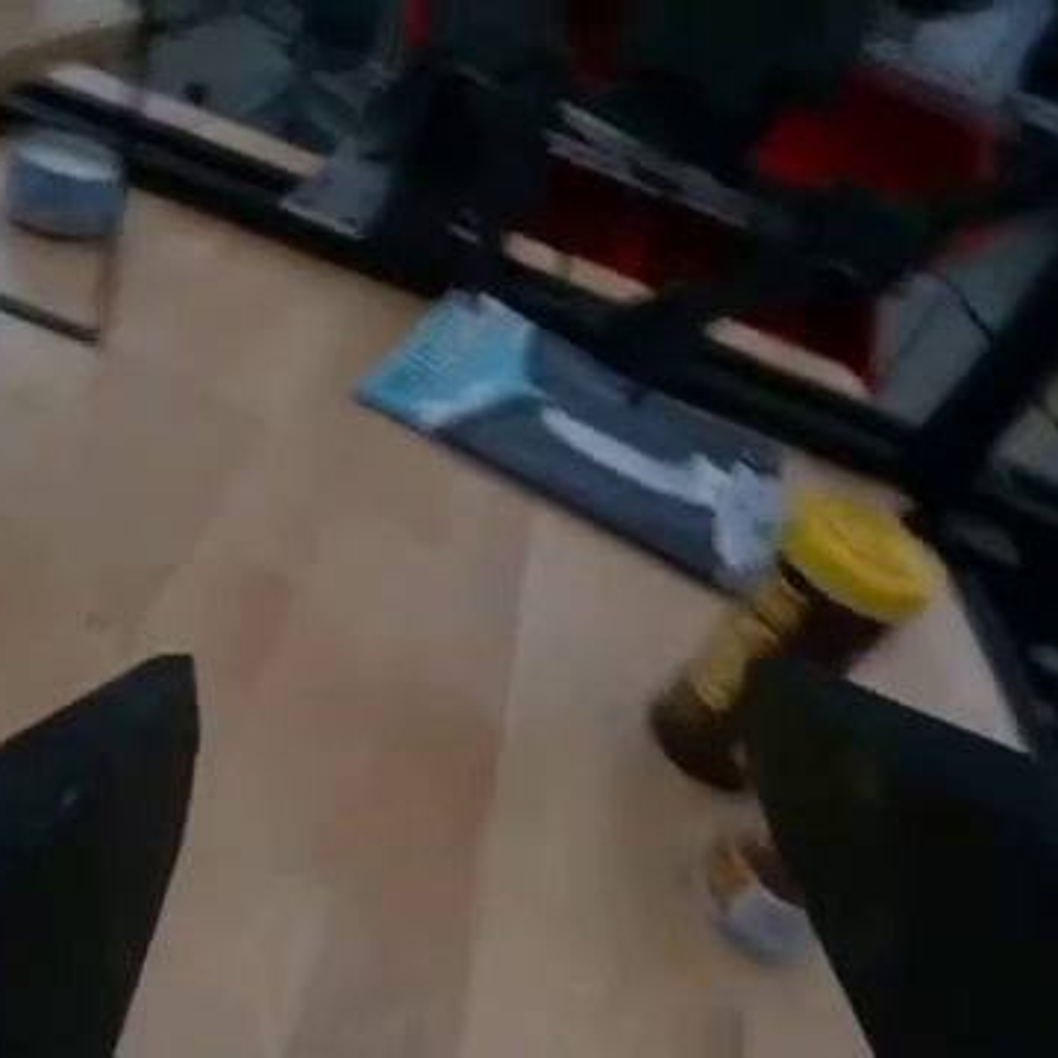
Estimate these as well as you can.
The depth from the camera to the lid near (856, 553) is 0.291 metres.
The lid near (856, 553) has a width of 0.046 metres.
